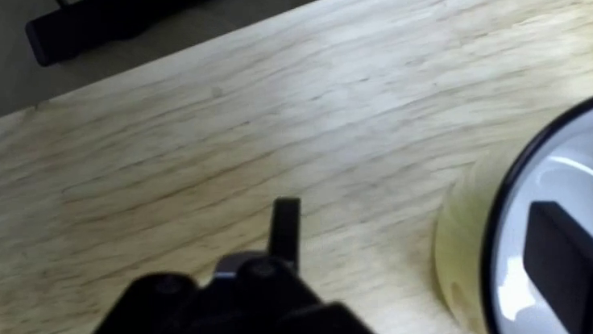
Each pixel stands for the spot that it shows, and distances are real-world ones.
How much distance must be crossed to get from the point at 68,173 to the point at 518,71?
18.1 cm

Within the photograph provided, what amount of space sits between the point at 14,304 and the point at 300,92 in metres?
0.14

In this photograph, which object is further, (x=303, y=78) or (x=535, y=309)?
(x=303, y=78)

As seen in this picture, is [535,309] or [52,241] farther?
[52,241]

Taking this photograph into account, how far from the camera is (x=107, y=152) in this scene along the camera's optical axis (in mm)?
233

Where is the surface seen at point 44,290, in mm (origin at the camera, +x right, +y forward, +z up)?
(-97, 231, -48)

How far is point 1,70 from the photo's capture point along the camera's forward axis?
974mm

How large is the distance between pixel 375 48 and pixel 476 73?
1.62 inches

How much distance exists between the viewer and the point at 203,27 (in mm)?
955

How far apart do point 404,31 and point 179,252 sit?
0.12 m

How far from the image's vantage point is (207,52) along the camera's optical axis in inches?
9.22

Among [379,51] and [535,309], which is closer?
[535,309]

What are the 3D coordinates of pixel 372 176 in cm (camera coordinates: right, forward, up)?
(3.0, 23.0, -0.4)

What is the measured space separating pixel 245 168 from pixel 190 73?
0.04 meters

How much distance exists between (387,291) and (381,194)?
0.123ft

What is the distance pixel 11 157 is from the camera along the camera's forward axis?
23.4 centimetres

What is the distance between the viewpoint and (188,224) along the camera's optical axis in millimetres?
231

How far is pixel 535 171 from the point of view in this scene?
22.1 cm

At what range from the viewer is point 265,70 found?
0.23 metres

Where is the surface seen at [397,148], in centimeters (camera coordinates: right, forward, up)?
(4.0, 23.0, 0.7)

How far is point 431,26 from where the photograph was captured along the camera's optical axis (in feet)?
0.76
